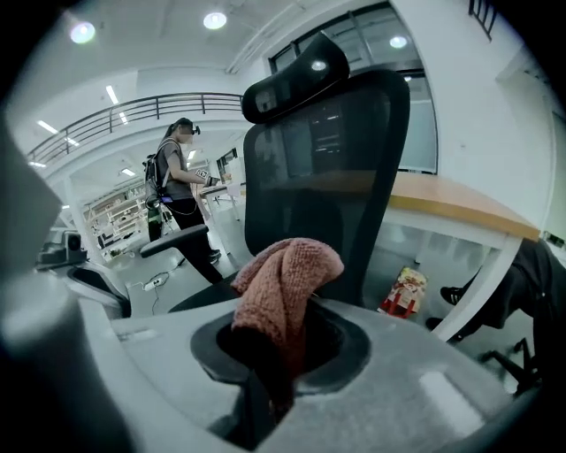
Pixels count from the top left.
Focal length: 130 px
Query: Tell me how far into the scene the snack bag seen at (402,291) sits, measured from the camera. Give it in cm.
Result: 58.3 centimeters.
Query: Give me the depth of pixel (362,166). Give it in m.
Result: Maybe 0.199 meters.
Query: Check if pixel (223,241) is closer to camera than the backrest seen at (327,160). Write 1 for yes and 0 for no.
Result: 0
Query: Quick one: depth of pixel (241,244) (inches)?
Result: Roughly 65.9 inches.
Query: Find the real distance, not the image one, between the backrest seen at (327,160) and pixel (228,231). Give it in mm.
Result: Roughly 2181 millimeters in a straight line.
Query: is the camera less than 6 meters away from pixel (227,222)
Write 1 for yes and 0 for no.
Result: 1
